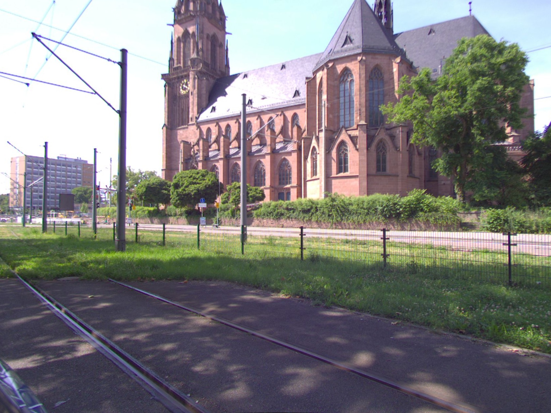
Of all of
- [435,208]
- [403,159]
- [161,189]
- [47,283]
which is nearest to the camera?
[47,283]

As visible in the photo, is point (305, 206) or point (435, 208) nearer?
point (435, 208)

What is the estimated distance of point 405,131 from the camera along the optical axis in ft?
132

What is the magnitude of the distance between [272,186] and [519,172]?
1368 inches

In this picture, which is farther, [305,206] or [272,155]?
[272,155]

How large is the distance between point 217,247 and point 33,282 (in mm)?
8273

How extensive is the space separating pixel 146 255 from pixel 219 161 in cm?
5188

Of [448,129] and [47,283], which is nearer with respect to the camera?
[47,283]

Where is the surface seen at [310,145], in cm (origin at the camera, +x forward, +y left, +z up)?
(4499, -464, 776)

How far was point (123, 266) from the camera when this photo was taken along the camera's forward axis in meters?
9.18

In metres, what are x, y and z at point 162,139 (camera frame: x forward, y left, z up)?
(77.61, 25.51, 14.68)

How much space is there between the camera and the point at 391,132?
4109 cm

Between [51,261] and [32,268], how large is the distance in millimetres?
1334

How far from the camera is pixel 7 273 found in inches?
335

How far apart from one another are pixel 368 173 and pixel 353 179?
6.09 ft

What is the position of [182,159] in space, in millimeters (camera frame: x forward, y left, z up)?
(67670, 18250, 9020)

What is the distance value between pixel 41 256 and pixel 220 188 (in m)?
38.4

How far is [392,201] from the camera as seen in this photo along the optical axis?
3031 cm

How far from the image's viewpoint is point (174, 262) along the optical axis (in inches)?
396

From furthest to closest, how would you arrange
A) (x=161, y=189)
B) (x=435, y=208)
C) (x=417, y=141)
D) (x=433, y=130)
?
(x=161, y=189) → (x=417, y=141) → (x=433, y=130) → (x=435, y=208)

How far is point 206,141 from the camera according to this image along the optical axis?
219 feet

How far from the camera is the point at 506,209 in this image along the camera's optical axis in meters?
30.1

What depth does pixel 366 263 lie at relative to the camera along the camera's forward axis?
8900 millimetres
